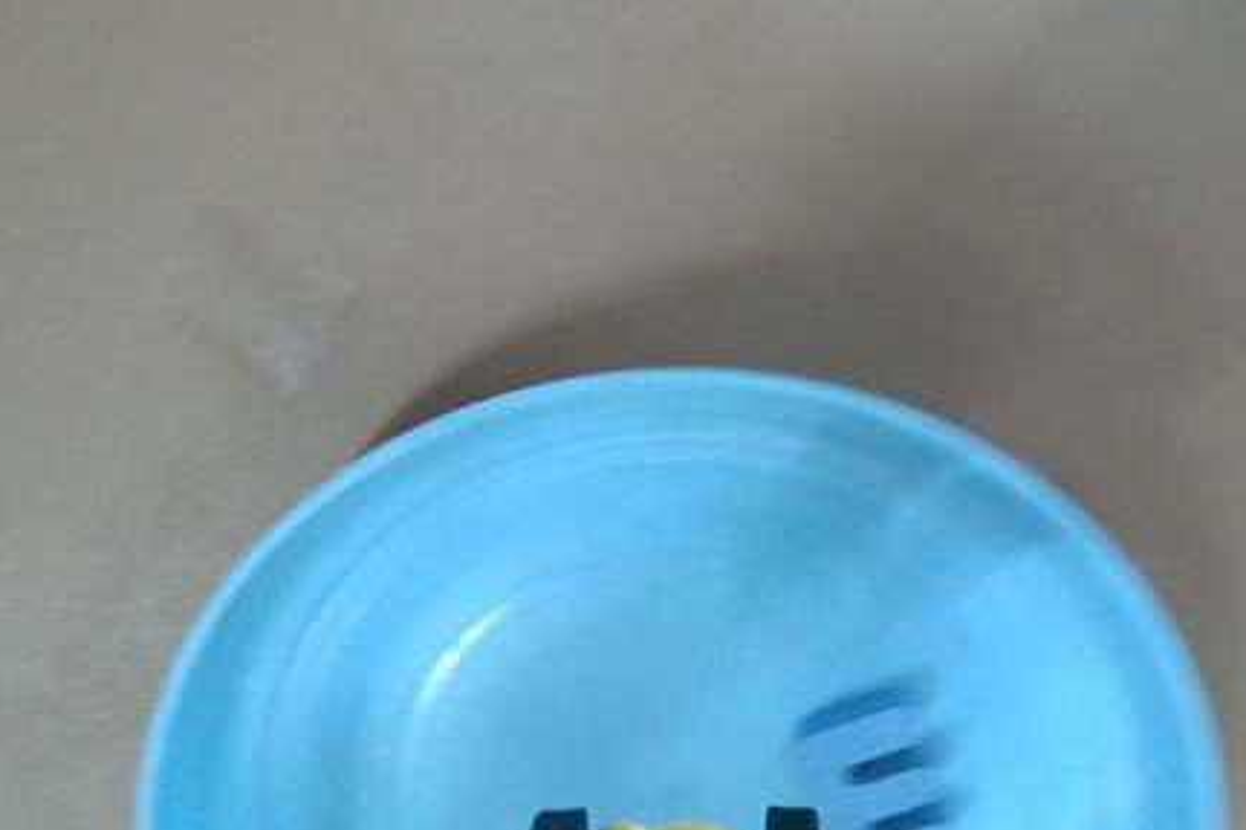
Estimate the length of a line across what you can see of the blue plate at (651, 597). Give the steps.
Real size: about 18.0 cm
Edges: (168, 680), (1202, 698)
Apparent size = sqrt((1202 - 168)^2 + (698 - 680)^2) = 1034 px
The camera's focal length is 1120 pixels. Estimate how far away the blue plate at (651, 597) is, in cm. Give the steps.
Distance from the camera = focal length * real size / apparent size = 1120 * 18.0 / 1034 = 19.5 cm
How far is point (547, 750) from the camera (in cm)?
21.8
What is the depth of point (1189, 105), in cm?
19.0
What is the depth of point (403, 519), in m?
0.197
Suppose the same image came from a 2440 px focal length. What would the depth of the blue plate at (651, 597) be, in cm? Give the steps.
Distance from the camera = focal length * real size / apparent size = 2440 * 18.0 / 1034 = 42.5 cm
